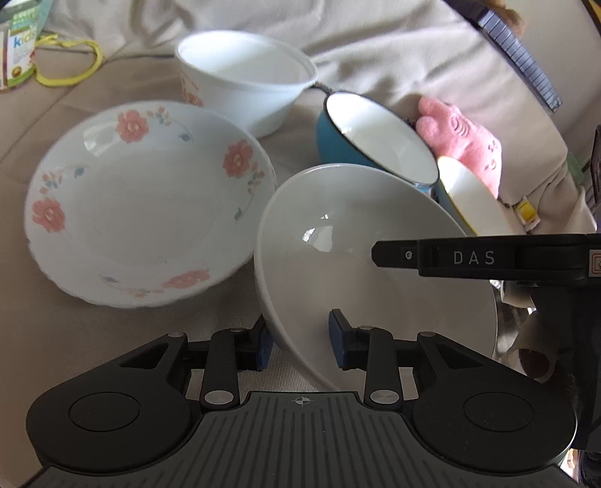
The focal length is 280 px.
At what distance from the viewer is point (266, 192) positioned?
0.199m

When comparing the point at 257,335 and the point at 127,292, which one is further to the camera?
the point at 127,292

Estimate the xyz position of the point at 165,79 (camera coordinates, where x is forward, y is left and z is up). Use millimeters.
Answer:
(276, 170, 211)

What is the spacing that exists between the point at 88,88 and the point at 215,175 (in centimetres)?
26.1

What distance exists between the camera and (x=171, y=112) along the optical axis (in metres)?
0.211

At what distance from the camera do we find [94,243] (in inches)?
6.18

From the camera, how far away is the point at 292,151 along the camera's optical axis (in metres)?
0.287

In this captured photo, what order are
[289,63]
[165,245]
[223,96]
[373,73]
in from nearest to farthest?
1. [165,245]
2. [223,96]
3. [289,63]
4. [373,73]

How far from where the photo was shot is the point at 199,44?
0.224m

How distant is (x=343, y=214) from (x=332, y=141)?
0.262 feet

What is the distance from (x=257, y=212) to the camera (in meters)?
0.196

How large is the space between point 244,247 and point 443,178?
27.6cm

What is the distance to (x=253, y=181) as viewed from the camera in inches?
8.24

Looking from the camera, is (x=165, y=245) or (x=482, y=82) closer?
(x=165, y=245)

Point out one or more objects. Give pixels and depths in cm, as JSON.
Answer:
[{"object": "floral plate", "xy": [142, 203], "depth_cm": 18.9}, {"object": "plain grey-white bowl", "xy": [357, 233], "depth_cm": 19.5}]

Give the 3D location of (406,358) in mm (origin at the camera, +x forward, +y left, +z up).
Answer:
(90, -38, -40)

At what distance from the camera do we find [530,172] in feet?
1.826

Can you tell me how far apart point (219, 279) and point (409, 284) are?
132 millimetres
